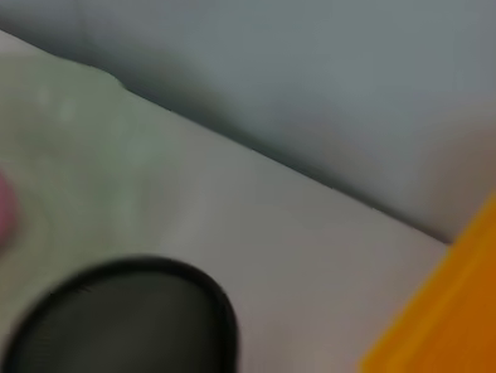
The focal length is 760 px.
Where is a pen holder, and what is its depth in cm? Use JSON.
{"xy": [125, 318], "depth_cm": 29.2}
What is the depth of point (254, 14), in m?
0.44
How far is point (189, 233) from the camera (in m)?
0.43
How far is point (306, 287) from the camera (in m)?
0.41
